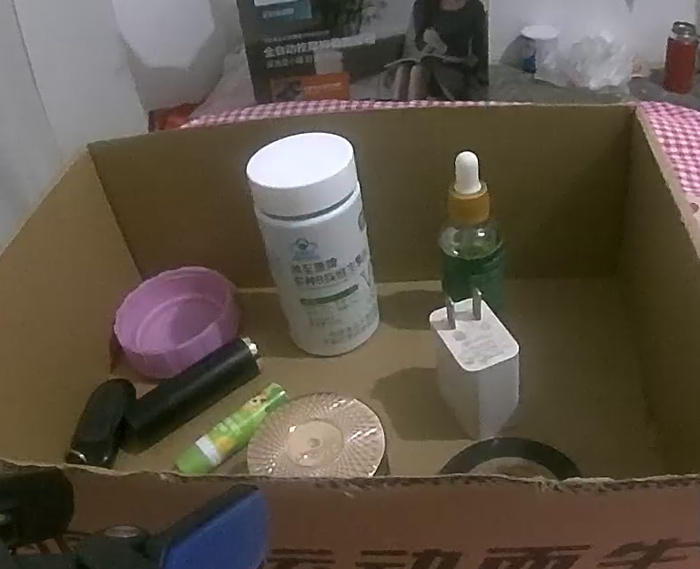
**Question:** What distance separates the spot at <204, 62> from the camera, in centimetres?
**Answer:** About 172.2 cm.

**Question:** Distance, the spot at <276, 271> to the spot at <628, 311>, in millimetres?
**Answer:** About 184 mm.

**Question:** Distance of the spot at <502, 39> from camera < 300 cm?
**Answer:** Yes.

